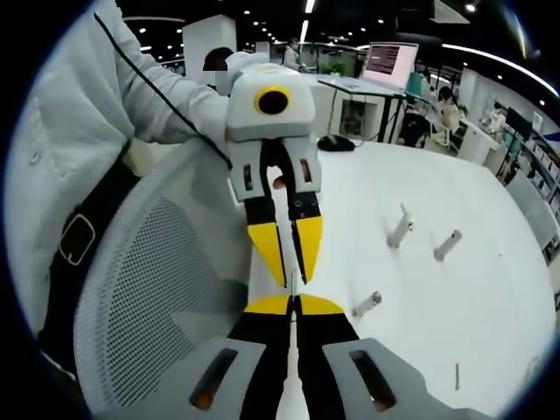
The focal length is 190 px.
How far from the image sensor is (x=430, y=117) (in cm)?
151.1

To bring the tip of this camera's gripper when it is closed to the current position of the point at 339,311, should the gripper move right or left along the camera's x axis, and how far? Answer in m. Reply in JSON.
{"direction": "right", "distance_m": 0.022}

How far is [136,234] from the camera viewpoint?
13.7 cm

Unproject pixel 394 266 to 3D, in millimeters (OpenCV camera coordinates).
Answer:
(160, 81, 239)

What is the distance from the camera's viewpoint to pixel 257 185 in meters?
0.143

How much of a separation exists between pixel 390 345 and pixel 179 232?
0.294 m

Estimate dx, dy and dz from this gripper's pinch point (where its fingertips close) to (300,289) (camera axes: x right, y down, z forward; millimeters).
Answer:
(12, 36, 99)

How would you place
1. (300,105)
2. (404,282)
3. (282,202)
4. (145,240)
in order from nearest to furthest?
(300,105) → (145,240) → (404,282) → (282,202)

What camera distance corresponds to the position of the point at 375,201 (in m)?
0.337

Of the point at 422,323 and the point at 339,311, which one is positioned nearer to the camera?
the point at 339,311

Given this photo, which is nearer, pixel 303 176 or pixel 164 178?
pixel 303 176

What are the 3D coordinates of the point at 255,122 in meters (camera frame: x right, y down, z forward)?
(-0.027, -0.072, 0.134)

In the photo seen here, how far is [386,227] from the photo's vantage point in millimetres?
291

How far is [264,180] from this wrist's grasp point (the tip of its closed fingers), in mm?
96

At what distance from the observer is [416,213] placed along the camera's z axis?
0.313m

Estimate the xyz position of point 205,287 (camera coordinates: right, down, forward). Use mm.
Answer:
(-107, 96, 207)

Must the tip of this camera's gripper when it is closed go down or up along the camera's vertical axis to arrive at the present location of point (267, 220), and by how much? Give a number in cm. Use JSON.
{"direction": "up", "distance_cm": 5.6}

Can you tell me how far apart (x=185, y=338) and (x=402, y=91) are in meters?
0.854

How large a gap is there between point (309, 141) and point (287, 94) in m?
0.052

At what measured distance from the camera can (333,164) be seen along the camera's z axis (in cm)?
42.6

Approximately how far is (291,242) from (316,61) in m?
5.185

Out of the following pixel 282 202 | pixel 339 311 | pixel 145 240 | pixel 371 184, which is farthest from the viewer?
pixel 371 184

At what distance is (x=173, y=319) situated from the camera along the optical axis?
144 mm

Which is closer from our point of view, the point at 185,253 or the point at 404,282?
the point at 185,253

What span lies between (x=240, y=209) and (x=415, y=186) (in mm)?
404

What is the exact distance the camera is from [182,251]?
19.0 centimetres

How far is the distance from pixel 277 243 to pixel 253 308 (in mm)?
51
